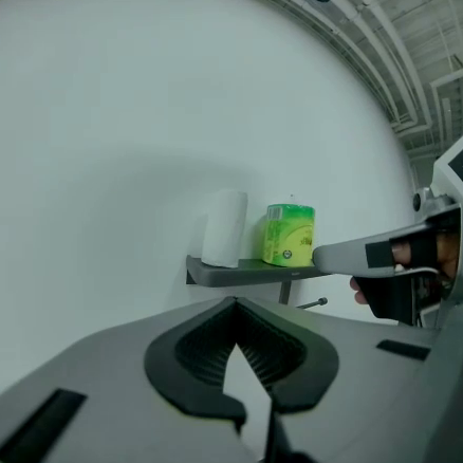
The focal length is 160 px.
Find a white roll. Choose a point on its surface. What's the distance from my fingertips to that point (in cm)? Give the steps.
Where the fingertips would meet: pixel (246, 297), depth ≈ 11.0 cm
White roll: pixel (225, 225), depth ≈ 21.0 cm
Forward = object depth − fingertip depth = 21.0 − 11.0 = 10.0 cm
Right of the fingertips ≈ -2.1 cm
Down from the fingertips ≈ -5.1 cm
Total distance = √(forward² + right² + down²) = √(10.0² + (-2.1)² + (-5.1)²) = 11.4 cm
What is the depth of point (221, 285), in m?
0.17
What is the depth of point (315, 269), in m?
0.25
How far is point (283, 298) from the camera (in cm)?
23.5
